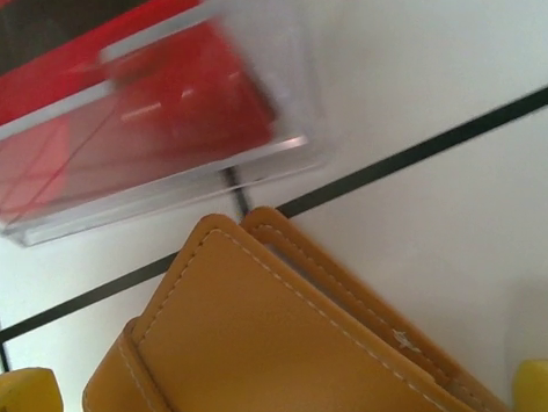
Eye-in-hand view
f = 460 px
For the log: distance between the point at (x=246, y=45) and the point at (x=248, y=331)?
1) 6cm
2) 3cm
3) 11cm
1
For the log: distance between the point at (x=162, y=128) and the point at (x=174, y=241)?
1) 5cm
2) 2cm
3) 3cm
3
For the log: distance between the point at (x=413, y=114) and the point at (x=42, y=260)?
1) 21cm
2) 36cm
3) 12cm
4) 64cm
3
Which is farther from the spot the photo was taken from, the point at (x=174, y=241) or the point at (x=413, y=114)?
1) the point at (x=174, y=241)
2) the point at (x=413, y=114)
1
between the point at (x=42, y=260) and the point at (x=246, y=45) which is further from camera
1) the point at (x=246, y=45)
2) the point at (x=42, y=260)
2
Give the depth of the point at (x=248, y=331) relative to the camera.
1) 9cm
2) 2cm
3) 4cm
1
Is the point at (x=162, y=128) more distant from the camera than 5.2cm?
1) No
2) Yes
2
